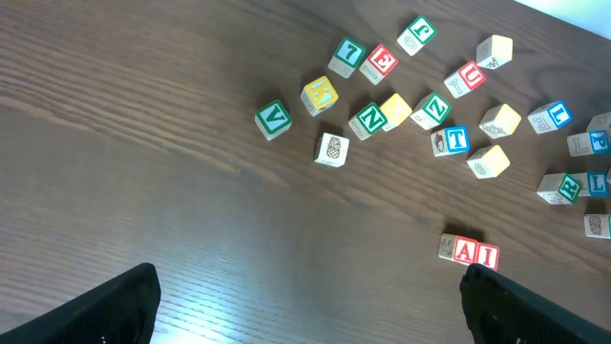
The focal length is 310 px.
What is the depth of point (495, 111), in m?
0.398
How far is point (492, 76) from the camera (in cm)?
42.7
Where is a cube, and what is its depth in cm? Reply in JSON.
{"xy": [272, 118], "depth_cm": 33.6}
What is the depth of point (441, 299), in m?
0.381
